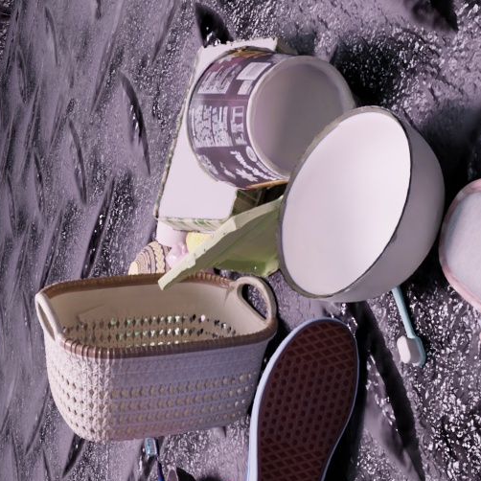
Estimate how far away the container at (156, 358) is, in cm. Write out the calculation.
Edge pixels: (38, 323), (277, 323)
True span: about 25.5 cm
Span in the image = 277 - 38 = 239 px
Focal length: about 880 px
Depth = focal length * true span / span in the image = 880 * 25.5 / 239 = 93.9 cm
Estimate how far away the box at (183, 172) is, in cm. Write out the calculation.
Edge pixels: (248, 40), (197, 232)
True span: about 20.8 cm
Span in the image = sqrt((248 - 197)^2 + (232 - 40)^2) = 199 px
Depth = focal length * true span / span in the image = 880 * 20.8 / 199 = 92.0 cm
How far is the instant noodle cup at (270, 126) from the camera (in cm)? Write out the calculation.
Edge pixels: (186, 107), (355, 107)
True span: about 15.4 cm
Span in the image = 355 - 186 = 169 px
Depth = focal length * true span / span in the image = 880 * 15.4 / 169 = 80.2 cm
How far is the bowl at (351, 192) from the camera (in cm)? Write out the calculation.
Edge pixels: (361, 107), (361, 301)
True span: about 15.3 cm
Span in the image = 301 - 107 = 194 px
Depth = focal length * true span / span in the image = 880 * 15.3 / 194 = 69.4 cm
